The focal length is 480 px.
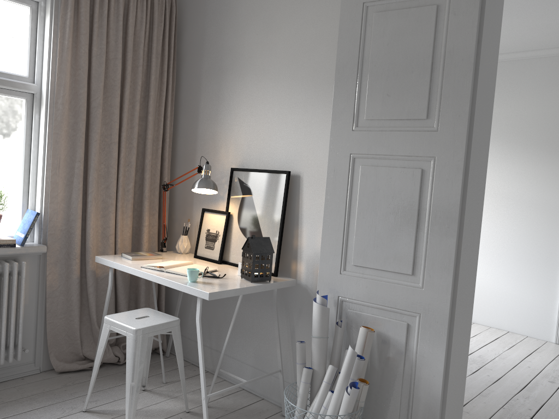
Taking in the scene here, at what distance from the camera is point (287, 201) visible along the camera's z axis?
2.86m

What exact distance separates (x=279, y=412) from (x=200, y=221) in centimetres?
129

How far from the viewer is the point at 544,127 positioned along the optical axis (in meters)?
4.69

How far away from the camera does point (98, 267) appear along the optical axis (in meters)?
3.19

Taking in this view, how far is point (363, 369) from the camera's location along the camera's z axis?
7.41ft

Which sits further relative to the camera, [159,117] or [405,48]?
[159,117]

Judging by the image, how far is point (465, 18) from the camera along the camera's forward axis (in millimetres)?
2106

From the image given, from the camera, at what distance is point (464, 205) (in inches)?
85.1

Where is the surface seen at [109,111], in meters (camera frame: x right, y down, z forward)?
(-1.11, -0.63, 3.16)

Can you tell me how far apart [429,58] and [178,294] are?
2.36 m

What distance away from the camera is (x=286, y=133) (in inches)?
113

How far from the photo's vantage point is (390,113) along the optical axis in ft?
7.52

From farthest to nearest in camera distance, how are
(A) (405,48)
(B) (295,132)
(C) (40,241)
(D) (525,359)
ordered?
(D) (525,359), (C) (40,241), (B) (295,132), (A) (405,48)

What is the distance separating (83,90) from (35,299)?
4.40 feet

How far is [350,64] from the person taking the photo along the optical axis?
7.88 feet

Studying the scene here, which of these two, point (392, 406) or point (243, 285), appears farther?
point (243, 285)

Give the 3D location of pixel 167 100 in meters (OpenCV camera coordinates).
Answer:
(-0.81, -0.77, 3.48)

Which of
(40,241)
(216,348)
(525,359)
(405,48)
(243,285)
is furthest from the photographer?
(525,359)

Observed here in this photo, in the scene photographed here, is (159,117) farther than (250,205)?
Yes

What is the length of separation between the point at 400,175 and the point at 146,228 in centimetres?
187

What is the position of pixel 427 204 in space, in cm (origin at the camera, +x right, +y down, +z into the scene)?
(67, -2, 221)

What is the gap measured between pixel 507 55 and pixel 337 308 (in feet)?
12.2

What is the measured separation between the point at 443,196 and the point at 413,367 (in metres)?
0.80
